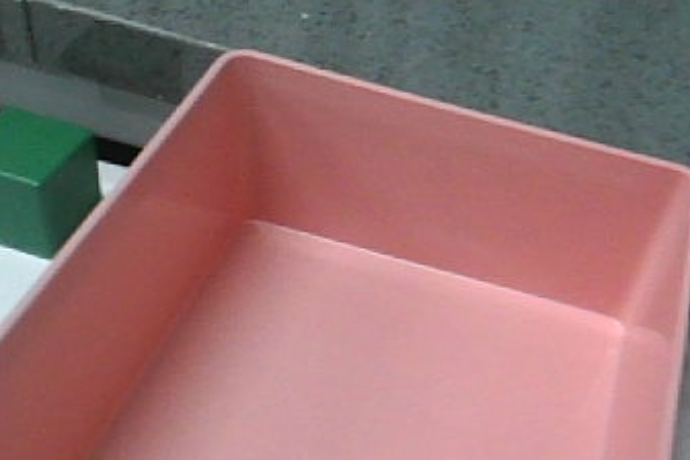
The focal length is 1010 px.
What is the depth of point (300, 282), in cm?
52.2
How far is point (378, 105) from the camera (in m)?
0.48
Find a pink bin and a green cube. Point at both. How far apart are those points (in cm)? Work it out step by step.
Pink bin: at (360, 311), depth: about 51.5 cm
Green cube: at (27, 171), depth: about 48.8 cm
Offset across the image: about 17.0 cm
Depth offset = 51.5 - 48.8 = 2.7 cm
Distance = sqrt(offset across the image^2 + depth offset^2) = sqrt(17.0^2 + 2.7^2) = 17.2 cm
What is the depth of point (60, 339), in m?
0.39
